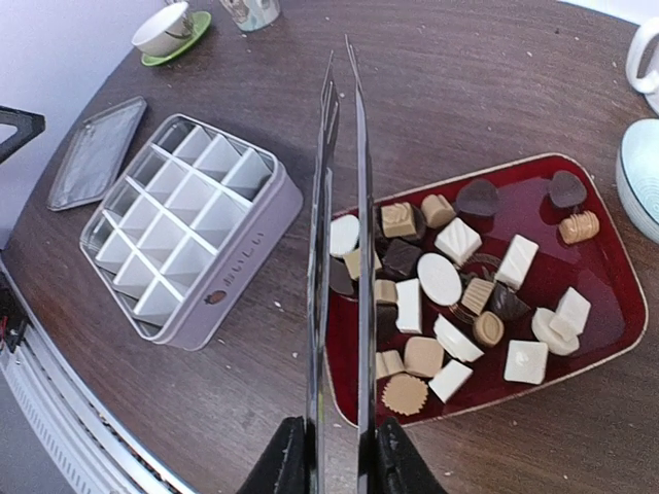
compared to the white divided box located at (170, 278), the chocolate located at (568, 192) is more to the right in this shot.
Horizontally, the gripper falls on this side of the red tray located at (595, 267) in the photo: left
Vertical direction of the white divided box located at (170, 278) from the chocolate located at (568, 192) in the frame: down
